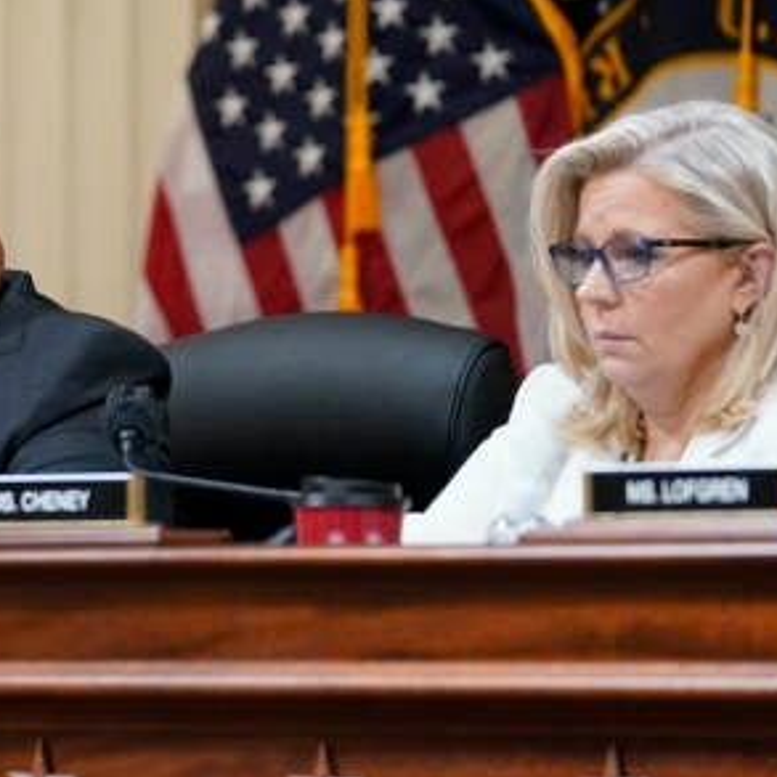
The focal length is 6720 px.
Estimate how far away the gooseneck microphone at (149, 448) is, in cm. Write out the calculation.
Edges: (104, 409), (292, 541)
Physical size across the line of sight ≈ 20.2 cm
Size in the image = √((292 − 104)² + (541 − 409)²) = 230 px
Depth = focal length × physical size / size in the image = 6720 × 20.2 / 230 = 590.2 cm
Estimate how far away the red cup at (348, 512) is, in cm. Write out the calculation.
Edges: (293, 511), (404, 515)
Physical size across the line of sight ≈ 8.7 cm
Size in the image = √((404 − 293)² + (515 − 511)²) = 111 px
Depth = focal length × physical size / size in the image = 6720 × 8.7 / 111 = 526.7 cm
